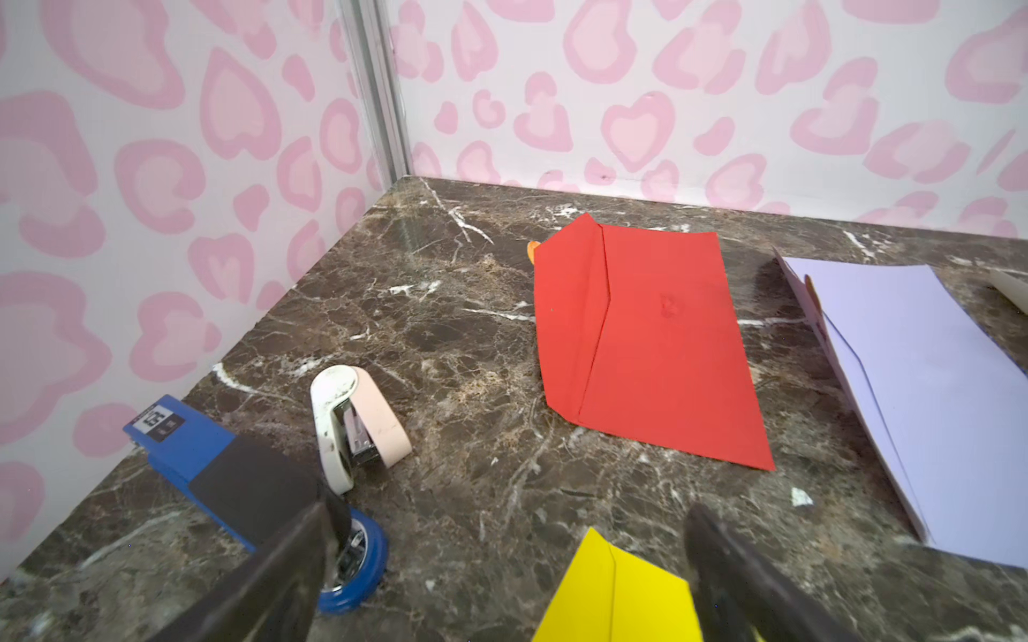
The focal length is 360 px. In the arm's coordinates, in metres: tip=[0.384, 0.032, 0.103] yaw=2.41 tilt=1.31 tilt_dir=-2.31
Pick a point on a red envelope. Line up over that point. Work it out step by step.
Red envelope: pixel (644, 366)
Where the gripper would land: (500, 610)
Offset right in the picture: about 0.095 m
Offset up in the picture: about 0.120 m
Picture right, in the arm's axes = (cos(yaw), sin(yaw)) = (cos(2.41), sin(2.41)) = (-0.744, 0.668)
Picture up, in the arm's axes = (-sin(yaw), cos(yaw)) = (-0.668, -0.744)
Move = offset right * picture right + offset up * picture up = 0.095 * (-0.744, 0.668) + 0.120 * (-0.668, -0.744) = (-0.151, -0.026) m
Goal = tip + move = (0.384, 0.032) + (-0.151, -0.026) = (0.233, 0.006) m
Distance to move = sqrt((-0.151)^2 + (-0.026)^2) = 0.153 m
Lined up before the move (within 0.02 m)? 0.153 >= 0.02, so no
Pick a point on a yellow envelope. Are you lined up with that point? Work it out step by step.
Yellow envelope: pixel (619, 600)
Where the gripper would land: (500, 610)
Offset right in the picture: about 0.052 m
Offset up in the picture: about 0.002 m
Picture right, in the arm's axes = (cos(yaw), sin(yaw)) = (cos(2.41), sin(2.41)) = (-0.744, 0.668)
Picture up, in the arm's axes = (-sin(yaw), cos(yaw)) = (-0.668, -0.744)
Move = offset right * picture right + offset up * picture up = 0.052 * (-0.744, 0.668) + 0.002 * (-0.668, -0.744) = (-0.040, 0.033) m
Goal = tip + move = (0.384, 0.032) + (-0.040, 0.033) = (0.344, 0.065) m
Distance to move = sqrt((-0.040)^2 + 0.033^2) = 0.052 m
Lined up (within 0.02 m)? 0.052 >= 0.02, so no
